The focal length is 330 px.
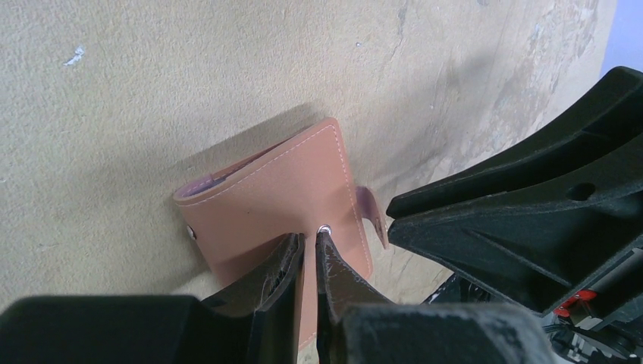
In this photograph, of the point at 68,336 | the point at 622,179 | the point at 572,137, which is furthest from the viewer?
the point at 572,137

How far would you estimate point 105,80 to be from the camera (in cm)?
10.2

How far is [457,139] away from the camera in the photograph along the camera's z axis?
9.88 inches

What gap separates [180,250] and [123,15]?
0.086 meters

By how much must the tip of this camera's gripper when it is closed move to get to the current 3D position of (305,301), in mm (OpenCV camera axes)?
(-3, 33, 15)

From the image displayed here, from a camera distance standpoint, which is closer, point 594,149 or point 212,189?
point 212,189

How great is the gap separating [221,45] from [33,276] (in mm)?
100

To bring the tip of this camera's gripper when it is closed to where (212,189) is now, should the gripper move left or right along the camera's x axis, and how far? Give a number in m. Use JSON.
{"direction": "left", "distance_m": 0.034}

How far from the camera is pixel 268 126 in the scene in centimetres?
14.3

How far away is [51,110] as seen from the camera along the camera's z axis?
0.313ft

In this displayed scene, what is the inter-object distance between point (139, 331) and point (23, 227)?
0.332 feet

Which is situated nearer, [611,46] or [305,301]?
[305,301]

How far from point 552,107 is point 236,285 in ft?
1.370

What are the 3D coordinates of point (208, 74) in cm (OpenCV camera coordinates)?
(-4.4, -4.1, 12.1)

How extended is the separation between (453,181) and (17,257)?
0.566 ft

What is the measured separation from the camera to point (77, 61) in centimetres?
9.6

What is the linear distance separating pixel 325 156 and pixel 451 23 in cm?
13.5

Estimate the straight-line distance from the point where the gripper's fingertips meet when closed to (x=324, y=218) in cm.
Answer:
1.5

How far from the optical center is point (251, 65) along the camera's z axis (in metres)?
0.130

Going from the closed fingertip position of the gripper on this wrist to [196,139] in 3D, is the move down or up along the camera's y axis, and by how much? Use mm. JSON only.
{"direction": "up", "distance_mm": 42}

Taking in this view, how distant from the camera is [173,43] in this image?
111mm

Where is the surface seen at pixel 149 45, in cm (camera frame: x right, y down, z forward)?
(-5.8, -4.6, 10.7)

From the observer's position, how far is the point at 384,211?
21.4cm

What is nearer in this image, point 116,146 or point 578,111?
point 116,146

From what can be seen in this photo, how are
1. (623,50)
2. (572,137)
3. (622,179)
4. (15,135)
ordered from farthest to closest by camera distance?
(623,50), (572,137), (622,179), (15,135)

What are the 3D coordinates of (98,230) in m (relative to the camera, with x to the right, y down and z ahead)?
(-0.079, 0.016, 0.112)

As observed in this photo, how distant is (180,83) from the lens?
4.55 inches
